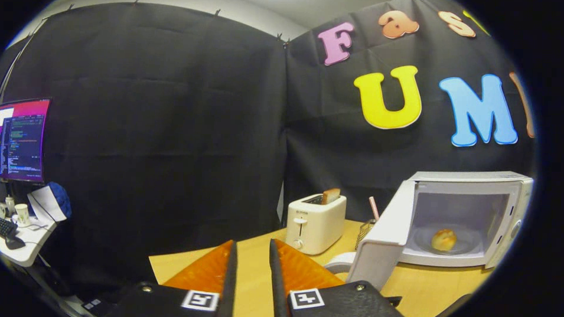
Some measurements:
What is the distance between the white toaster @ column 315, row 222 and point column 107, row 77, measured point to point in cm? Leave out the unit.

101.2

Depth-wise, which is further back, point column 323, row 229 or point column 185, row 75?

point column 185, row 75

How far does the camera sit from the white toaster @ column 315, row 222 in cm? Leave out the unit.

44.1

